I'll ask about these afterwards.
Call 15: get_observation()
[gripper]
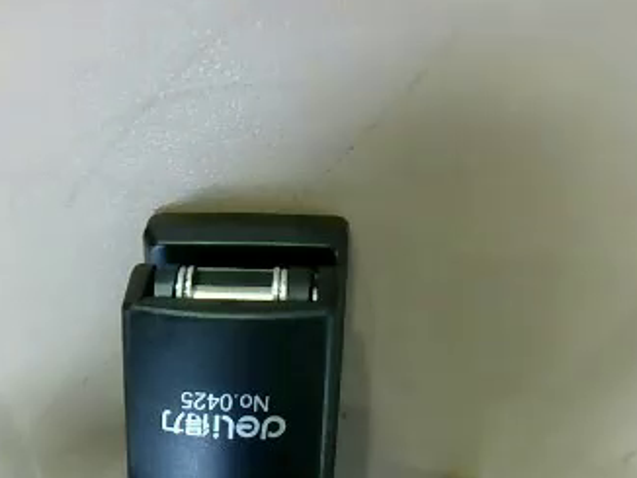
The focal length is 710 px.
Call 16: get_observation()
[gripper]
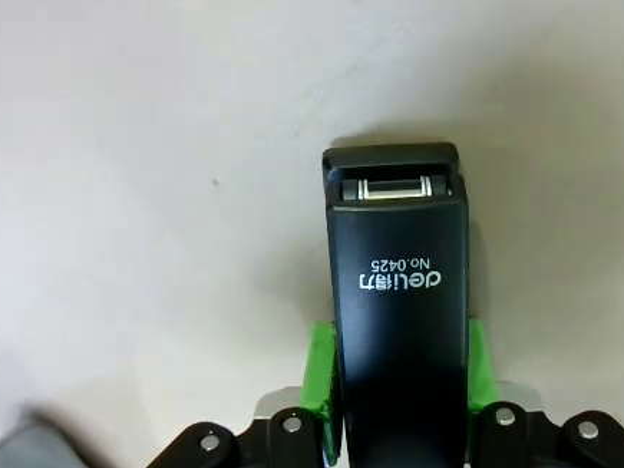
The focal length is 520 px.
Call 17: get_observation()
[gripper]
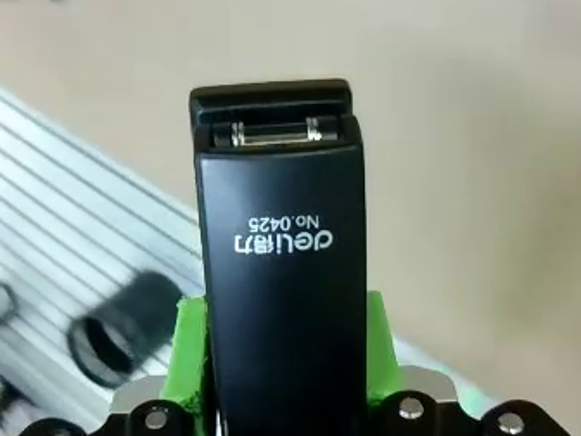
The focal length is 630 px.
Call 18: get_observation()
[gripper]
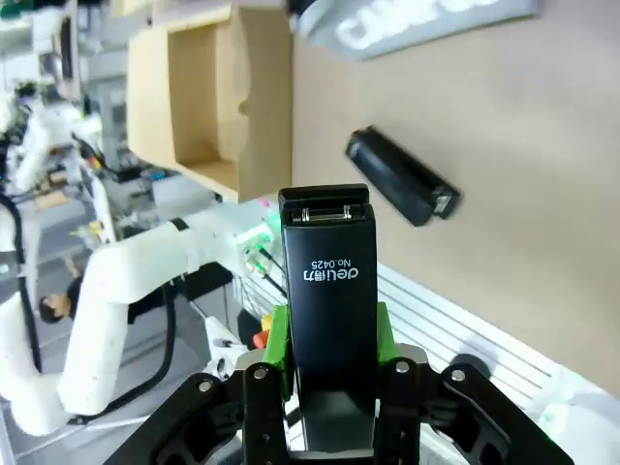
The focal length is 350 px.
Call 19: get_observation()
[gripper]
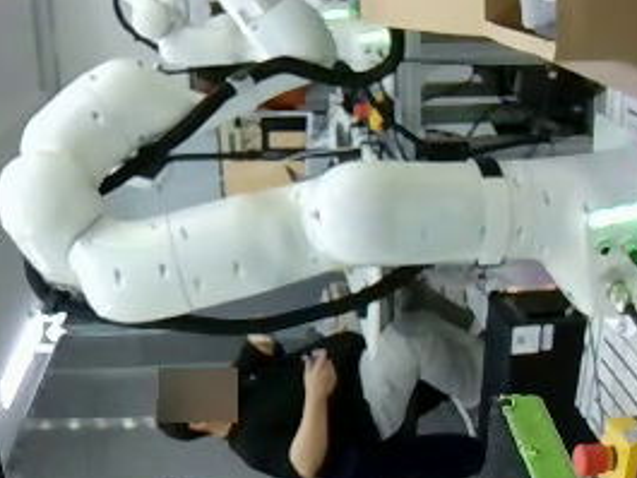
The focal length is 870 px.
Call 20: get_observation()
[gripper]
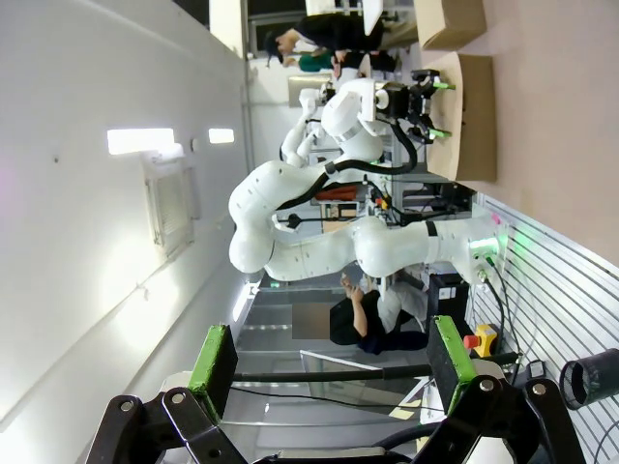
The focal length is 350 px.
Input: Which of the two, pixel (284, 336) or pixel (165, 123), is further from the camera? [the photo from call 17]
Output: The farther one is pixel (165, 123).
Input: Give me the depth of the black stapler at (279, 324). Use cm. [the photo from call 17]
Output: Maybe 10.6cm.
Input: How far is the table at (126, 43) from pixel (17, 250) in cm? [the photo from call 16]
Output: 9.6cm
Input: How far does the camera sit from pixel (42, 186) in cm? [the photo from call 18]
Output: The depth is 212.9cm.
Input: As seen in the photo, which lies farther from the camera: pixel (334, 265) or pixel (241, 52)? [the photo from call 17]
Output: That's pixel (241, 52).
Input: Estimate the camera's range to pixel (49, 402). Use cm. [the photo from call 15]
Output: 13.0cm, roughly.
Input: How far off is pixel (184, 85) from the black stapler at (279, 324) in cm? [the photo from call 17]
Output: I get 28.0cm.
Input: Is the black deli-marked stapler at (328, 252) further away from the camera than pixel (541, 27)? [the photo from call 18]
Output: no
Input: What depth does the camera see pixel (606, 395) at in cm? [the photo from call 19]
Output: Pixel (606, 395) sits about 108.8cm away.
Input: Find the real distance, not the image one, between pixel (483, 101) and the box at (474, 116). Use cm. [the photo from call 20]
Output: ~3.6cm
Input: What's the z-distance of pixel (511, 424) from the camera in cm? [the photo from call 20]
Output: Roughly 8.1cm from the viewpoint.
